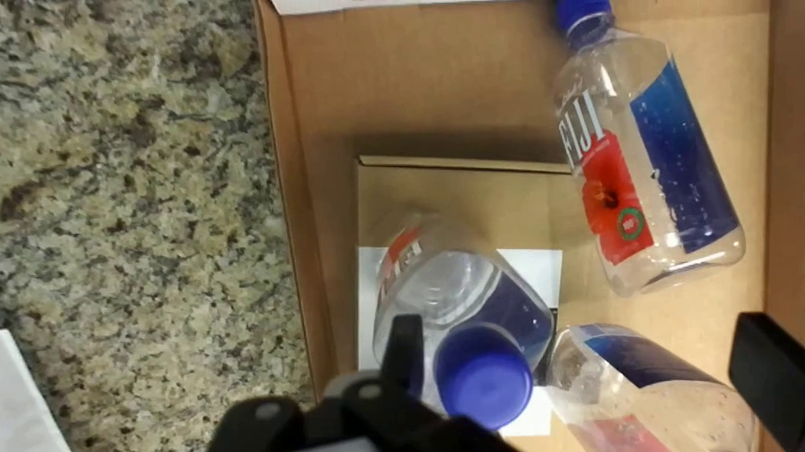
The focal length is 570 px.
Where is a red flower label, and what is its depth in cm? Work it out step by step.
Pixel: (612, 204)
Opposite edges: (591, 147), (629, 256)
Apparent size = sqrt((629 - 591)**2 + (256 - 147)**2) = 115 px
Actual size ~ 6.2 cm
Distance from the camera = focal length * actual size / apparent size = 570 * 6.2 / 115 = 30.7 cm
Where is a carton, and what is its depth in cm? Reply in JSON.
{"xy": [410, 83], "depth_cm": 35.0}
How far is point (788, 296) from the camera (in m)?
0.399
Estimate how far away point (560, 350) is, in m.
0.364
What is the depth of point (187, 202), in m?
0.348
